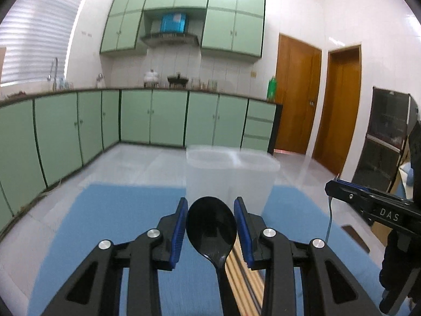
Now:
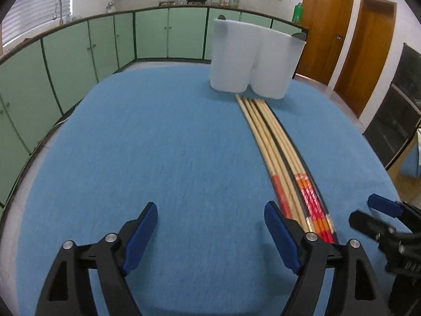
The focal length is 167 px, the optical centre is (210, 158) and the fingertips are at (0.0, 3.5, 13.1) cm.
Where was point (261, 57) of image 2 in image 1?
[236, 184]
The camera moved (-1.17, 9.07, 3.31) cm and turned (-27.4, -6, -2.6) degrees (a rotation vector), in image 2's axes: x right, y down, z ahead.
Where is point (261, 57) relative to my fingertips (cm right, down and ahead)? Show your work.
In image 1: (236, 184)
Lens distortion: too large to triangulate
Depth by eye ≈ 22.2 cm
Right of the camera ≈ 8.1 cm
Down from the camera ≈ -16.0 cm
Offset = (right, down, depth) - fingertips = (8.1, -16.0, 22.2) - (0.0, 3.5, 13.1) = (8.1, -19.5, 9.1) cm
Between the fingers? no
